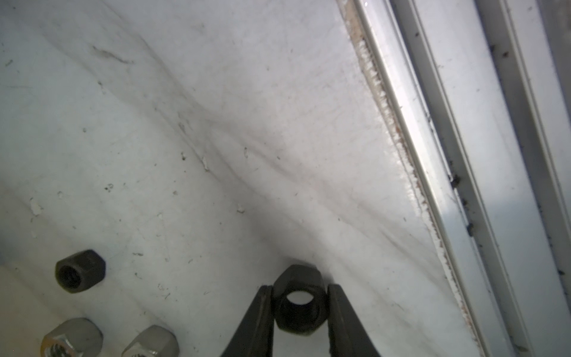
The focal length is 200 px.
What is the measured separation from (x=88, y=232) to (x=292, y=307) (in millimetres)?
109

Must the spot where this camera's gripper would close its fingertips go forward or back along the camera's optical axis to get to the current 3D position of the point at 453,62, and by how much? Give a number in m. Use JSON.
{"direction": "back", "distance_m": 0.017}

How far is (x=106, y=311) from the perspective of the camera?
0.110 meters

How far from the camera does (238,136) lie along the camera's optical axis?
0.289 feet

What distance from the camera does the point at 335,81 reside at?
82mm

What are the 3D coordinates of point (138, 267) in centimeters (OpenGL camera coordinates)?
(-8.0, -4.3, -10.3)

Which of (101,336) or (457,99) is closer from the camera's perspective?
(457,99)

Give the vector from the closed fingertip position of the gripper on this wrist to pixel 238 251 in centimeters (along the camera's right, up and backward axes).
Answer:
(-2.7, 1.7, -0.3)

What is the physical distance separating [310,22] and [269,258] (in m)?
0.097

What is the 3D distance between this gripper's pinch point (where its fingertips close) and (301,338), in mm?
30

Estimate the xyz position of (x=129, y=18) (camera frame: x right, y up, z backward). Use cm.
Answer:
(-6.7, 6.2, -8.2)

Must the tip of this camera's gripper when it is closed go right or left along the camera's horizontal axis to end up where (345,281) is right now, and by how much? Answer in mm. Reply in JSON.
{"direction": "right", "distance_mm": 25}

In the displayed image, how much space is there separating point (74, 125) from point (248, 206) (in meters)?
0.087

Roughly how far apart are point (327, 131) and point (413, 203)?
0.048 m

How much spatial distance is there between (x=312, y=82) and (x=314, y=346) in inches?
4.79

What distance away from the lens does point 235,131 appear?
3.46 inches

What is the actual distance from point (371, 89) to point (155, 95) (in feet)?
0.302

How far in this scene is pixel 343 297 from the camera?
8.3 centimetres

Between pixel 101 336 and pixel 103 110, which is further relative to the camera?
pixel 101 336

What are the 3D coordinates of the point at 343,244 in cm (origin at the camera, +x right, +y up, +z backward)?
(2.4, -2.9, -9.4)

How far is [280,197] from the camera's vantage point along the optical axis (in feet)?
0.301

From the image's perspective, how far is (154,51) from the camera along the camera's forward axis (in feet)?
0.276

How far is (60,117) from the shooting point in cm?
9.2

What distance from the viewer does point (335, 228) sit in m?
0.093
